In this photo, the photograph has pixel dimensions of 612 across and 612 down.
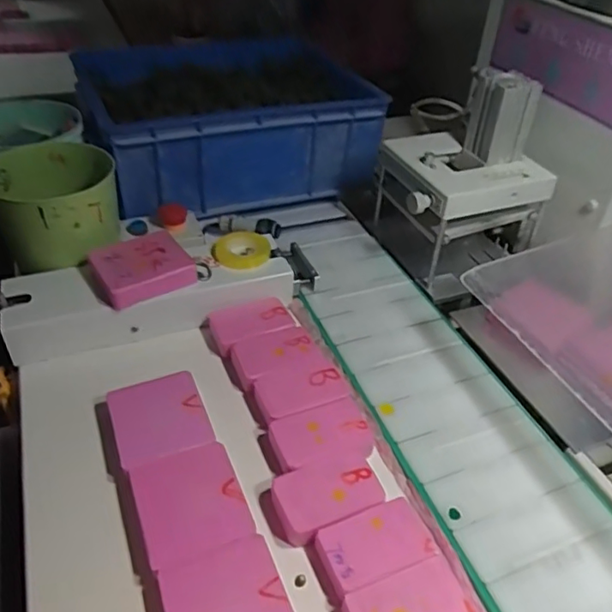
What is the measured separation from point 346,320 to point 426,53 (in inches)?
36.51

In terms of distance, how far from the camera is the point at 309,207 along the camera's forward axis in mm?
745

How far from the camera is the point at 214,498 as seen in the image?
386 millimetres

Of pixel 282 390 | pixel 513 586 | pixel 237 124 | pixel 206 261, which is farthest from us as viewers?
pixel 237 124

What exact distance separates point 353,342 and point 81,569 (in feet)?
1.150

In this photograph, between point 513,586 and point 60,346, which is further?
point 60,346

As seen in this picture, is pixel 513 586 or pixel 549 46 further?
pixel 549 46

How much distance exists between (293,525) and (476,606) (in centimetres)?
12.3

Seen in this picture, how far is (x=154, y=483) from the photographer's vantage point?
15.72 inches

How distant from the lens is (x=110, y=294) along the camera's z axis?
0.482 meters

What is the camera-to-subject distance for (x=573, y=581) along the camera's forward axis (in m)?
0.365

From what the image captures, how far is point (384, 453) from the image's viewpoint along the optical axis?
1.449 feet

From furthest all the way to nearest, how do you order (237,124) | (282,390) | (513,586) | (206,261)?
(237,124)
(206,261)
(282,390)
(513,586)

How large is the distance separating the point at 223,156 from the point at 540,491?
47.0cm

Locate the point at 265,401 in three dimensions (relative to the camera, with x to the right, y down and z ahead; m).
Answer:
(-0.032, 0.076, 0.456)

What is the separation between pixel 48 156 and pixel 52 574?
40.9 cm

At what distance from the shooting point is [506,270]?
19.49 inches

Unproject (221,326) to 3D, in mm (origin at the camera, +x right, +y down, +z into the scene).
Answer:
(-75, 18, 514)

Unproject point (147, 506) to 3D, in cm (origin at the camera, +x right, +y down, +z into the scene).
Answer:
(-10.6, 13.4, 38.6)

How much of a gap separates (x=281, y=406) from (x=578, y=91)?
43.6cm

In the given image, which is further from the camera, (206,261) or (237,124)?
(237,124)

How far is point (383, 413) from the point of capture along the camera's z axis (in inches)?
18.25

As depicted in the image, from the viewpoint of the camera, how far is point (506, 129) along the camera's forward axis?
0.568 m
